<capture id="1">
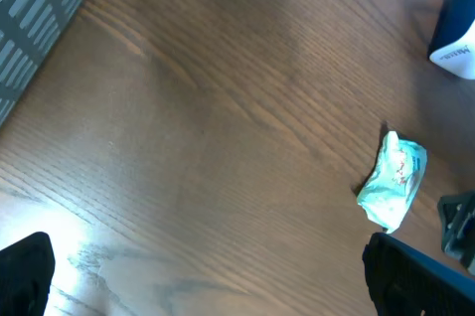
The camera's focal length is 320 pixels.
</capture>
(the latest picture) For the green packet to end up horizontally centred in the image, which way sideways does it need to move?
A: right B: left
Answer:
B
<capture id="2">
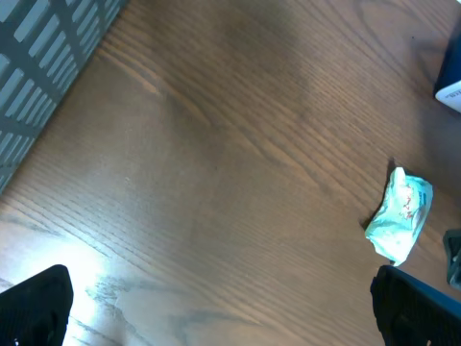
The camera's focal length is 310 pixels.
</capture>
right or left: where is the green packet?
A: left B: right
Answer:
B
